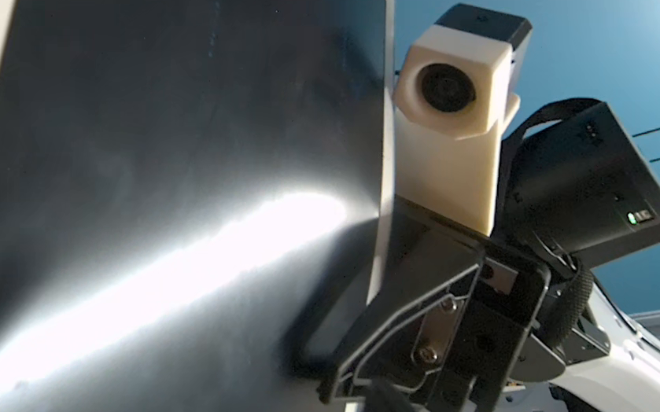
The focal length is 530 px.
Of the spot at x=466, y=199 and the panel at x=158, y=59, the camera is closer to the panel at x=158, y=59.
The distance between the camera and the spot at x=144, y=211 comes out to 4.6 inches.
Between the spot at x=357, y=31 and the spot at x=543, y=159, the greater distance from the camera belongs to the spot at x=543, y=159.
